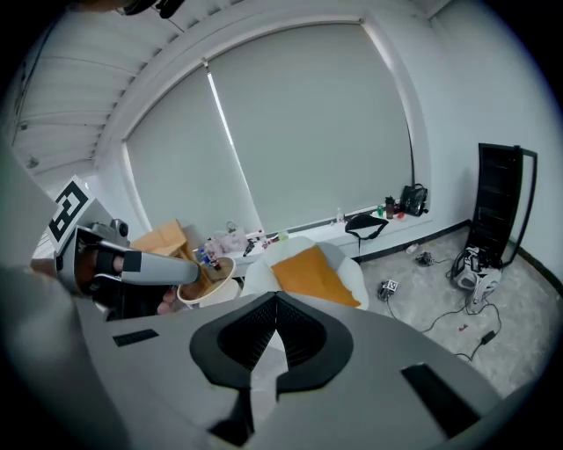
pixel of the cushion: (314, 275)
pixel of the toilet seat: can't see any toilet seat
